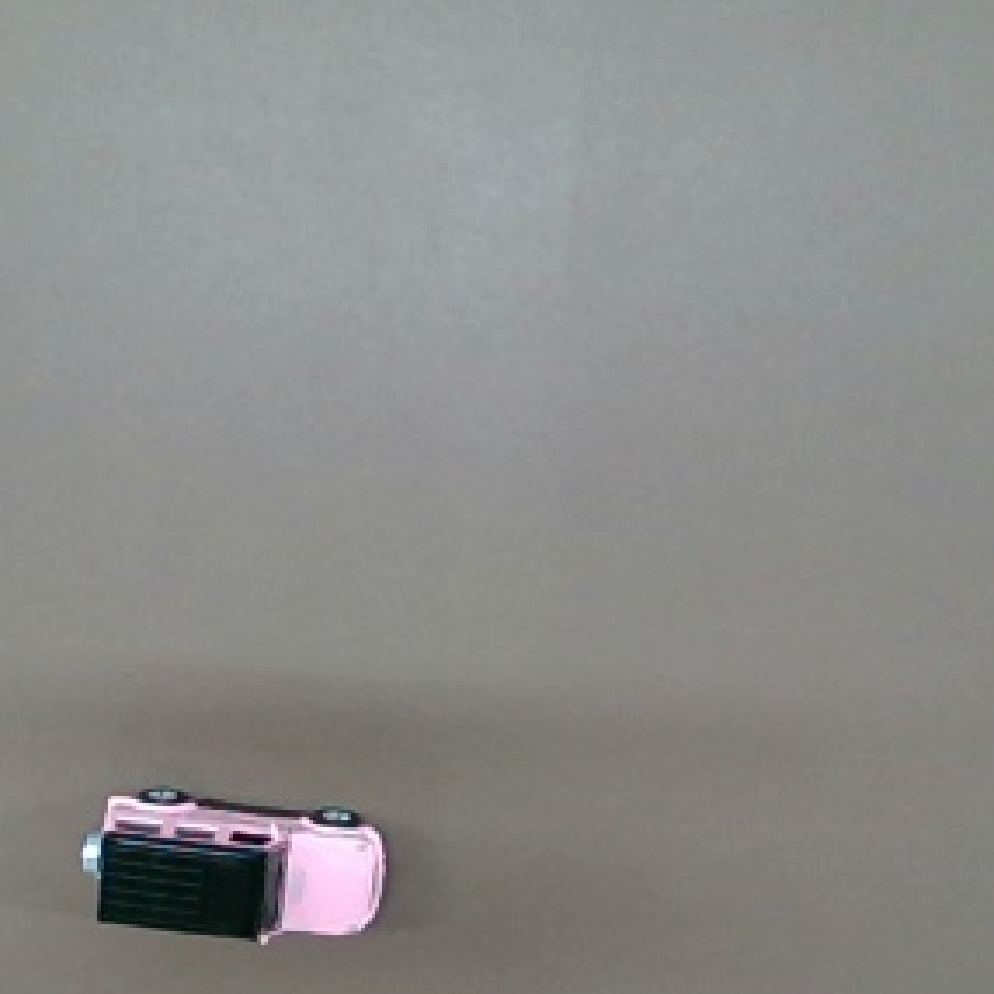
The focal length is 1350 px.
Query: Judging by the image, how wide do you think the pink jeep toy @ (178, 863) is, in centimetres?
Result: 5.7 cm
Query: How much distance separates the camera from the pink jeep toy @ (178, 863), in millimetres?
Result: About 575 mm.
